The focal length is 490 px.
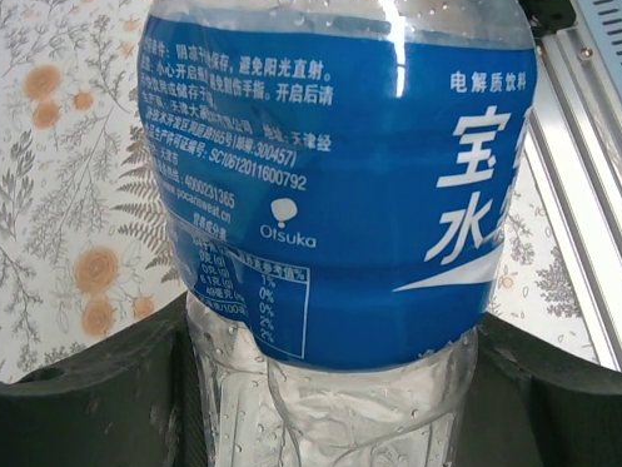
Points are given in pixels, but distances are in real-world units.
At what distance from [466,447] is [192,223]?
0.239ft

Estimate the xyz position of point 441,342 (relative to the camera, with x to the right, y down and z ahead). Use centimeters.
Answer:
(2.2, 1.8, 8.3)

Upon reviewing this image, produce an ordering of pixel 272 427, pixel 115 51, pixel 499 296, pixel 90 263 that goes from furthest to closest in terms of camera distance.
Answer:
pixel 115 51, pixel 90 263, pixel 499 296, pixel 272 427

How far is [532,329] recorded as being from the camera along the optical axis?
1.161 ft

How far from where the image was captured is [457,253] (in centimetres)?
7.3

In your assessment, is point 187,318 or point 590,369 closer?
point 590,369

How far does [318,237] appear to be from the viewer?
67 mm

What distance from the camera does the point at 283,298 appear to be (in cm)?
7.4

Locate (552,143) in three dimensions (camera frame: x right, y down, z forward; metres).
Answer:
(0.199, -0.074, 0.394)

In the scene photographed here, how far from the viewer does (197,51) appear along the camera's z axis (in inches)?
2.48

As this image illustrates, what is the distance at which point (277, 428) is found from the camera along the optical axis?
0.330ft

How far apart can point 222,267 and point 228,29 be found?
3.5 cm

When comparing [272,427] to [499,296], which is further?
[499,296]

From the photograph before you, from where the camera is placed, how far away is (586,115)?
0.40 m

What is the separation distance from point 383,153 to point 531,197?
0.36m

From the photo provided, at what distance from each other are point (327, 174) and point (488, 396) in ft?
0.17

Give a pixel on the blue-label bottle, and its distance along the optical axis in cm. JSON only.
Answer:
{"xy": [329, 170], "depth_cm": 6.2}

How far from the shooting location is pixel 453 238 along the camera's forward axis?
70 mm
